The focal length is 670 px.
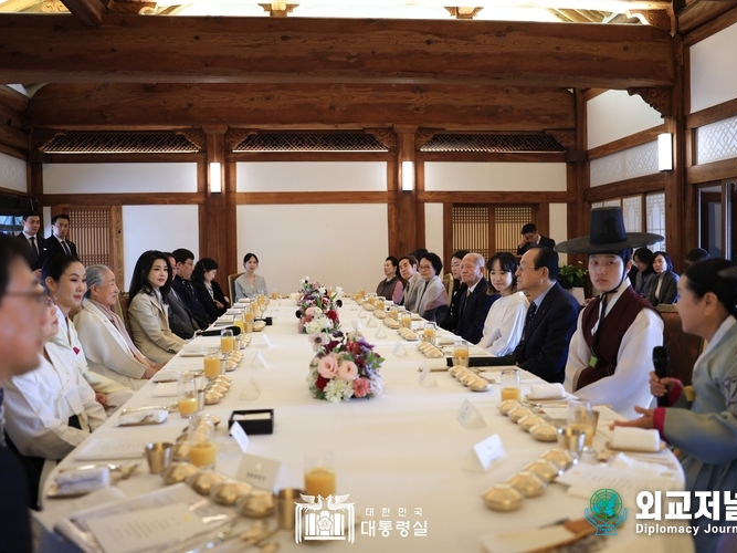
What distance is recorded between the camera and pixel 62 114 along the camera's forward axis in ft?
28.9

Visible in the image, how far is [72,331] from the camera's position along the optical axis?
298 cm

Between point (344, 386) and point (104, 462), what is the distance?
81 cm

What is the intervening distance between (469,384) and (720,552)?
0.96 m

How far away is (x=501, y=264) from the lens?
4210 mm

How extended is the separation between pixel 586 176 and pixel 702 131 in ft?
9.18

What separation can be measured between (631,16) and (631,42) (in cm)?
69

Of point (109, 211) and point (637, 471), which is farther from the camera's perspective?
point (109, 211)

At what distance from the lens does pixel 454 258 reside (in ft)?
21.3

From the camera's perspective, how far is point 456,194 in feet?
31.3

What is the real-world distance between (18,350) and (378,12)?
24.1ft

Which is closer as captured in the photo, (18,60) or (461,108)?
(18,60)

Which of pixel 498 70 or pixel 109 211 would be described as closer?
pixel 498 70

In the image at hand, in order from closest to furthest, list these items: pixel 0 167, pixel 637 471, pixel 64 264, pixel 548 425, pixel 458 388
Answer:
1. pixel 637 471
2. pixel 548 425
3. pixel 458 388
4. pixel 64 264
5. pixel 0 167

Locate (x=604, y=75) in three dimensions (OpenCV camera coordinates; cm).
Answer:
(225, -191, 642)

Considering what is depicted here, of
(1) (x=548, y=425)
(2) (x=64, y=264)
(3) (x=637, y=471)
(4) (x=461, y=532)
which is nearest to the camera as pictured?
(4) (x=461, y=532)

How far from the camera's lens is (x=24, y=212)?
8.62 m

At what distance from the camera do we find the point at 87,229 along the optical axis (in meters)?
9.30

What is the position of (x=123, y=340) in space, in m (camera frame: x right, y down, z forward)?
(-1.31, 0.34, 3.57)

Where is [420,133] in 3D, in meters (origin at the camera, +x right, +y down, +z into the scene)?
(0.72, -1.99, 9.34)

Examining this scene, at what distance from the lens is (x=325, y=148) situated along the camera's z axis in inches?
373

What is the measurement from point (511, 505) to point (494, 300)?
3.69m

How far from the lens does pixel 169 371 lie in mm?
2907
